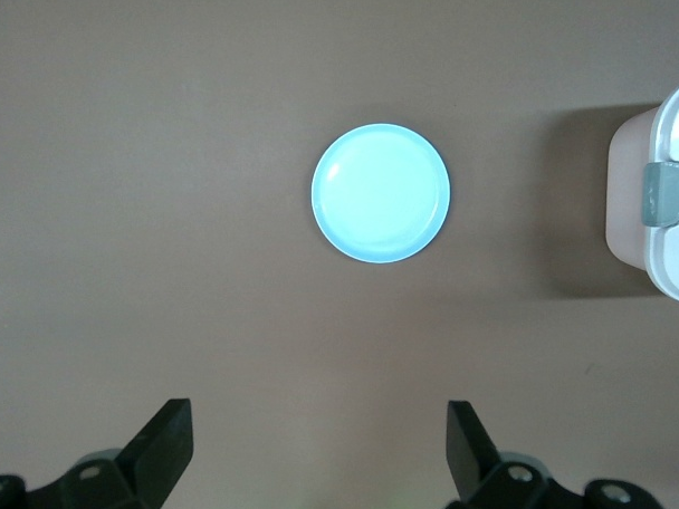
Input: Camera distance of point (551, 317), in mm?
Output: 609 mm from the camera.
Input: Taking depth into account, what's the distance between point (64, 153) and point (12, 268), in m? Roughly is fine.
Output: Close to 0.19 m.
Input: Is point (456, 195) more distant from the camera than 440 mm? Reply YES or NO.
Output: YES
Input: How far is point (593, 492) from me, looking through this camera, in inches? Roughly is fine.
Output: I'd say 4 in.
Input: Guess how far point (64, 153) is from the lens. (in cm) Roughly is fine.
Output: Estimated at 62 cm.
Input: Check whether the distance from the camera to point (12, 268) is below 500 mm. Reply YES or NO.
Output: NO
